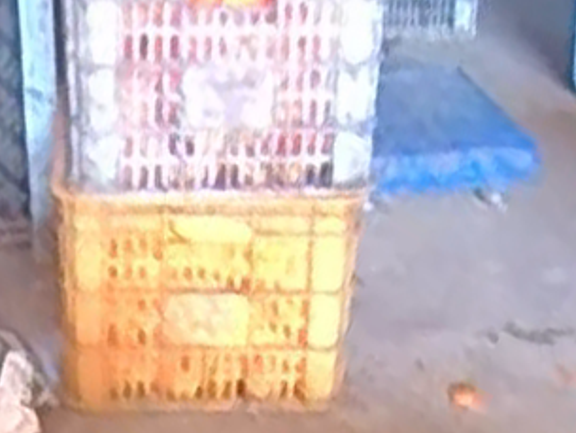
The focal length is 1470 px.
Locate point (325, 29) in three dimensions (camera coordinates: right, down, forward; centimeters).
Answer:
(3.9, -19.7, 156.2)

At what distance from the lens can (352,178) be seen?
1615mm

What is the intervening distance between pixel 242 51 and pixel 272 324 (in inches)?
12.34

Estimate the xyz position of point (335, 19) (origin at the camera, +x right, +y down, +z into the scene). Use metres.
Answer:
(0.049, -0.206, 1.560)

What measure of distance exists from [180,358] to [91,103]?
30.4 centimetres

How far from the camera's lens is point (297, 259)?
163.6 centimetres

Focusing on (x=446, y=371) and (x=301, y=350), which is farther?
(x=446, y=371)

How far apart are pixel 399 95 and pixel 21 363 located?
0.961 m

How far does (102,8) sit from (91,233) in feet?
0.829

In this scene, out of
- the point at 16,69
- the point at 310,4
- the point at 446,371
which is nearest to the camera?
the point at 310,4

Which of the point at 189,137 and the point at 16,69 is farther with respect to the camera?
the point at 16,69

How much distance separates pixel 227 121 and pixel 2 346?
1.322ft

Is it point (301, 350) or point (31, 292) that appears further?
point (31, 292)

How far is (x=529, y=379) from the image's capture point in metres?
1.822

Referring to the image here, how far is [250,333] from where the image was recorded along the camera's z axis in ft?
5.441

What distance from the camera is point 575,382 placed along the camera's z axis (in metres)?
1.795

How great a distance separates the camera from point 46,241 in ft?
6.892

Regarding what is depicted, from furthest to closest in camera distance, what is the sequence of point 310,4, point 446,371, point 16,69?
point 16,69
point 446,371
point 310,4

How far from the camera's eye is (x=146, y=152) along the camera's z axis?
158.2 centimetres

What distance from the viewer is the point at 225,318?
164.6 cm

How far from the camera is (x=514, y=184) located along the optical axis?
2106 mm

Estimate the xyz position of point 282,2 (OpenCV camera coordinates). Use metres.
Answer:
(-0.006, -0.223, 1.547)

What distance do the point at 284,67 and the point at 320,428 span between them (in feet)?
1.328
